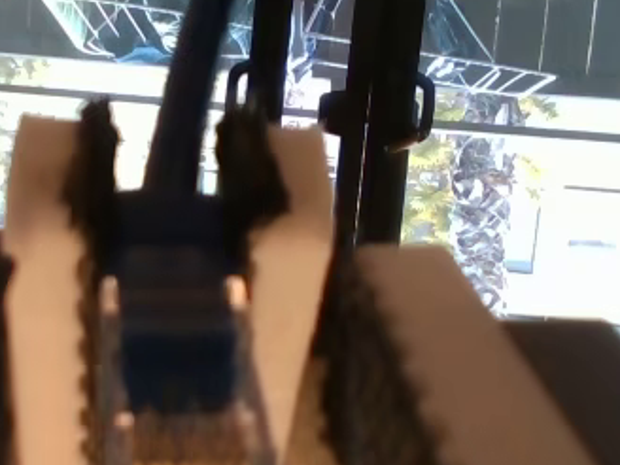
* **lens-to-spot at <469, 55> distance:** 309 centimeters
* **farther item, the spot at <460, 229> vs the spot at <356, 206>:** the spot at <460, 229>
* **the spot at <375, 231> or the spot at <464, 68> in front:** the spot at <375, 231>
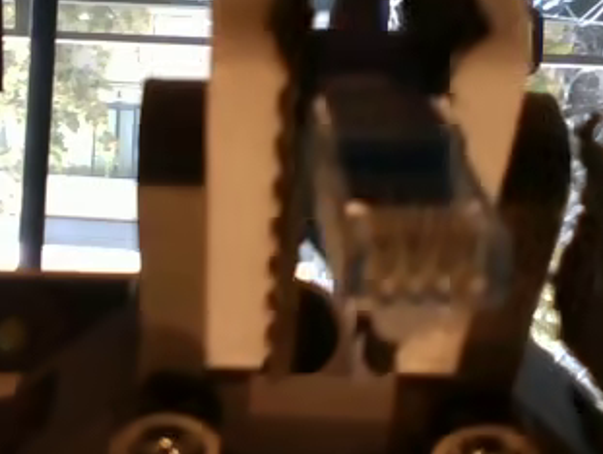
* **lens-to-spot at <80, 187> distance:** 280 centimeters
